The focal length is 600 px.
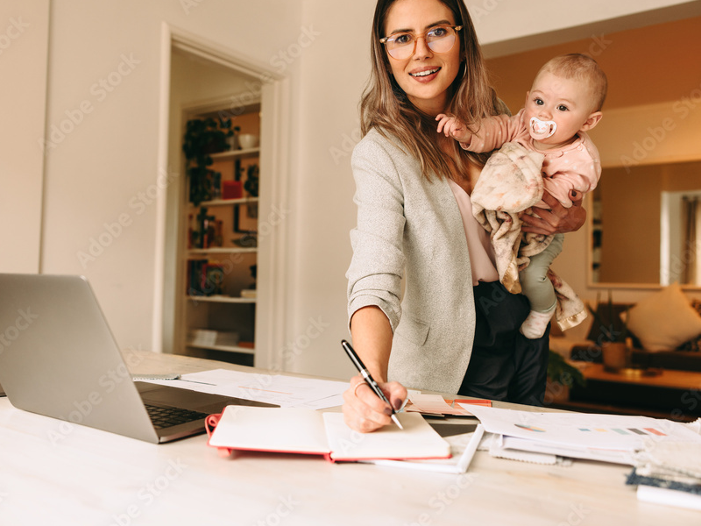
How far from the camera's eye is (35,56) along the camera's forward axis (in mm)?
2573

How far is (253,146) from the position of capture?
507cm

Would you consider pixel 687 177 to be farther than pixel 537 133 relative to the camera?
Yes

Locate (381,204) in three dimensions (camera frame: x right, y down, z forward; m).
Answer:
(0.06, -0.12, 1.25)

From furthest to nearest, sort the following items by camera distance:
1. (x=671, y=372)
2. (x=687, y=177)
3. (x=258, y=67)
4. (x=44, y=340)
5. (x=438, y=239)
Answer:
1. (x=687, y=177)
2. (x=671, y=372)
3. (x=258, y=67)
4. (x=438, y=239)
5. (x=44, y=340)

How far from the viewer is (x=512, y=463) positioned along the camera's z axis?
74 cm

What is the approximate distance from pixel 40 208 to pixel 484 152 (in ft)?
6.66

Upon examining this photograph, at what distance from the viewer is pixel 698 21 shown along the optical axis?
14.6 ft

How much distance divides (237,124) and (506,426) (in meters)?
5.03

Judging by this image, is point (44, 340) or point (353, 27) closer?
point (44, 340)

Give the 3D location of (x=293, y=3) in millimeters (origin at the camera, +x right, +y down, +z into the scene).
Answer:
(-397, -1822, 4191)

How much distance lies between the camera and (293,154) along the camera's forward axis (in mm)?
4218

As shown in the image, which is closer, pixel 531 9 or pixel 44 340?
pixel 44 340

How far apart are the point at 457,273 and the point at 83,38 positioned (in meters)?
2.40

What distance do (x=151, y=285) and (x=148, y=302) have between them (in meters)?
0.09

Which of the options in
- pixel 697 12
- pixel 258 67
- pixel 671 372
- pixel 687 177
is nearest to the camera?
pixel 697 12

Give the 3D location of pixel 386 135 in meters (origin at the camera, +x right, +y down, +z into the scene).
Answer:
(0.08, -0.28, 1.34)

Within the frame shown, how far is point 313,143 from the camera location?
418 centimetres

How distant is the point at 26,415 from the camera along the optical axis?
3.09 ft

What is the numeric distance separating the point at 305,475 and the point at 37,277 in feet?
1.35

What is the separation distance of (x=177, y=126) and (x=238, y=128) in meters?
0.53

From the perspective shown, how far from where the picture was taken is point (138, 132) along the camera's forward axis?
10.2ft

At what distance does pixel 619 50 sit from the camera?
5033 mm
